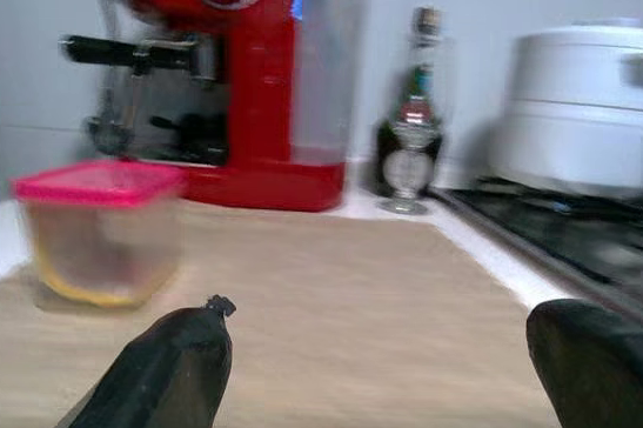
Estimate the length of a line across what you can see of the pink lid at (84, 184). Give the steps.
Actual size ≈ 8.8 cm
Endpoints: (15, 184), (182, 184)
Size in the image = 182 - 15 = 167 px
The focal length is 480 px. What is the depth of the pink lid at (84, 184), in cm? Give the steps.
Depth = focal length * actual size / size in the image = 480 * 8.8 / 167 = 25.3 cm
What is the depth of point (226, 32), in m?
0.451
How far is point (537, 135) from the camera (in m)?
0.535
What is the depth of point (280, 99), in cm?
47.2
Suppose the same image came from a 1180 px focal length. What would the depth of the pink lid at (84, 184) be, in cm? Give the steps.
Depth = focal length * actual size / size in the image = 1180 * 8.8 / 167 = 62.2 cm
